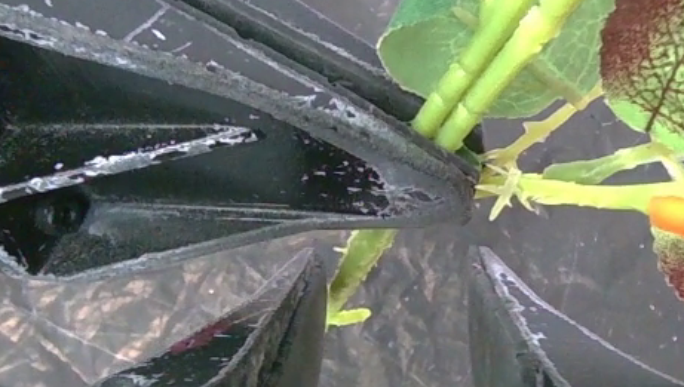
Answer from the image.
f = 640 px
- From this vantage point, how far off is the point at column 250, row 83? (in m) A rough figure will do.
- 0.09 m
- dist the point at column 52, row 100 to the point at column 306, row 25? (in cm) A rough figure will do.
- 4 cm
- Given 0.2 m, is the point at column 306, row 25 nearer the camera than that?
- Yes
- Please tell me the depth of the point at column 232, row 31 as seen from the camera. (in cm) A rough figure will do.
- 9 cm
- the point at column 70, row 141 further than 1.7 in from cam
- Yes
